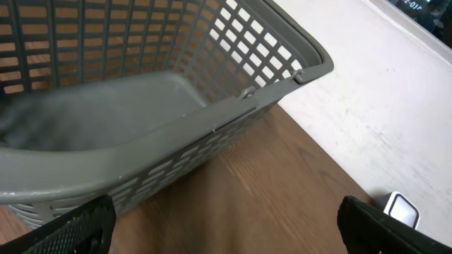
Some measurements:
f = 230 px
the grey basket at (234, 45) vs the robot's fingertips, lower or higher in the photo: higher
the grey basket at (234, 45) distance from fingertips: 38.9 cm
